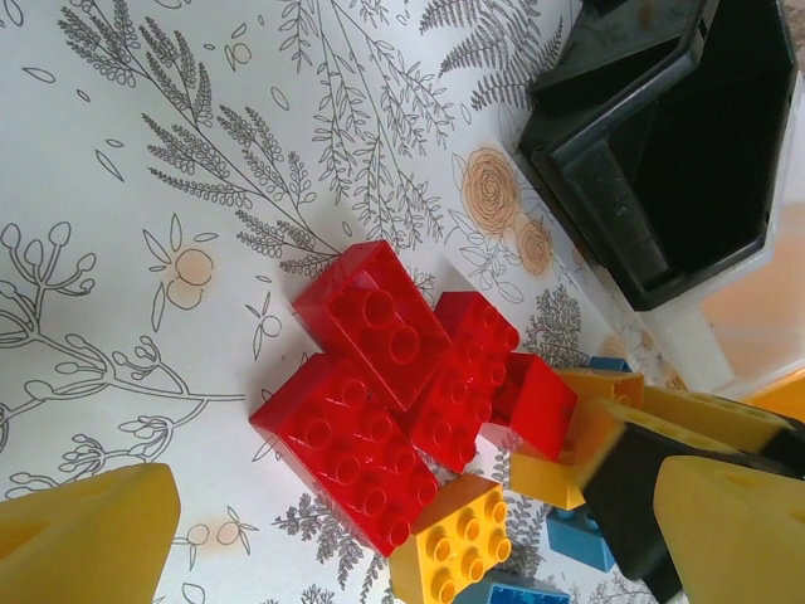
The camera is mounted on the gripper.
The black container at (652,137) is staying where it is; to get the red lego at (365,308) there, must it go farther from the camera or closer to it? Return JSON. -> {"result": "farther"}
Should the gripper move to the right or to the left in order to line up with the red lego at (365,308)? Return JSON. -> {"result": "left"}
Camera-relative depth: does the yellow lego at (457,541) move closer or farther to get to the black container at (652,137)? Return JSON. -> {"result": "farther"}
